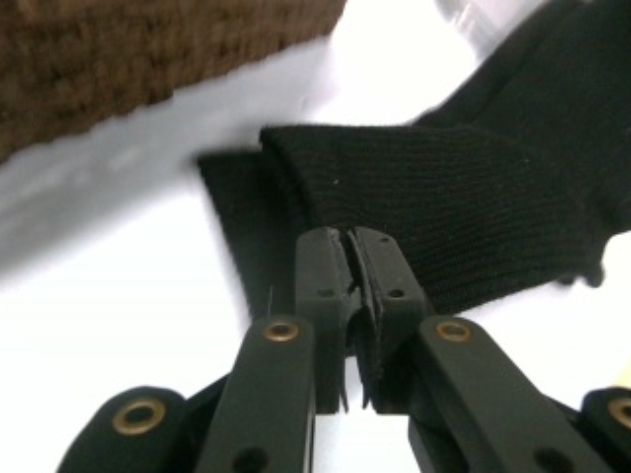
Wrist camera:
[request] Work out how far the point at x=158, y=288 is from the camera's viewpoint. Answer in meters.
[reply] 0.127
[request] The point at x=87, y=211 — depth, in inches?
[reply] 5.0
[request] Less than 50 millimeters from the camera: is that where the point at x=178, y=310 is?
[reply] Nope.
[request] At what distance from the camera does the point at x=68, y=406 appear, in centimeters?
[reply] 11.0
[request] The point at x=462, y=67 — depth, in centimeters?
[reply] 20.3
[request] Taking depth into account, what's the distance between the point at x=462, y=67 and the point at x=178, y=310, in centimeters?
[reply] 16.8
